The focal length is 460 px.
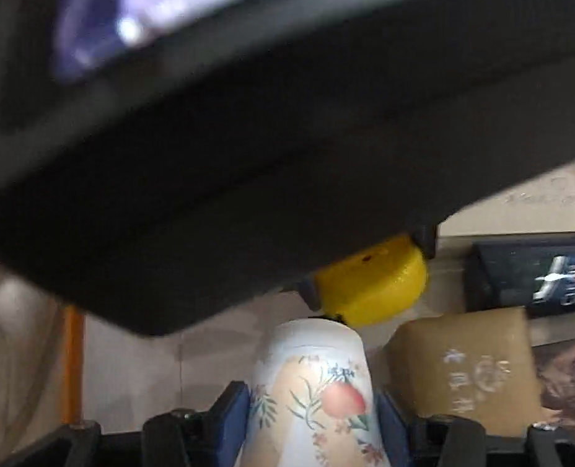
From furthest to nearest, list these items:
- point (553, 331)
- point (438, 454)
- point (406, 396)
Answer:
point (553, 331), point (406, 396), point (438, 454)

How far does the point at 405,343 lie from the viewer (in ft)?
0.621

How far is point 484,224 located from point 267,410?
151 millimetres

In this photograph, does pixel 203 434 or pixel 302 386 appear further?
pixel 302 386

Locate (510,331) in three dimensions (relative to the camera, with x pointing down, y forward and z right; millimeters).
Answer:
(41, 182, 97)

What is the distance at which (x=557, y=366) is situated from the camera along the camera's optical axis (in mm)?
186

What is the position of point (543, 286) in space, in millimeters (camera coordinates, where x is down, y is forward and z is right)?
(23, 197, 122)

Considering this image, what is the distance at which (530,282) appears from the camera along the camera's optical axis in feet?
0.647

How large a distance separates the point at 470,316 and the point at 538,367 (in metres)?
0.046

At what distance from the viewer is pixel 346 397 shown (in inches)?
4.65

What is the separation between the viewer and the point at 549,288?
0.197 m

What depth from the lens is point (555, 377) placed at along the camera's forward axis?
0.184 metres

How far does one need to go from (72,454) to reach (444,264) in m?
0.203

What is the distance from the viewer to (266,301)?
0.766 ft

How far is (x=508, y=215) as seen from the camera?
0.707 feet

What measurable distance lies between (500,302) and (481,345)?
0.100 ft

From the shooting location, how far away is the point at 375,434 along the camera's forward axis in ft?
0.368

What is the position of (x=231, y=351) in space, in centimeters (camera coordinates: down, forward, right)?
(5.7, 22.2, -2.8)

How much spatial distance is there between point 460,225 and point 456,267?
2.6cm

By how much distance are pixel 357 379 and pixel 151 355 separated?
132 mm

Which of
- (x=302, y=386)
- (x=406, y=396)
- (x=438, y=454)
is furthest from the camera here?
(x=406, y=396)

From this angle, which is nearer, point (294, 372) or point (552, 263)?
point (294, 372)

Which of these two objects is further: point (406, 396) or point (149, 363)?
point (149, 363)
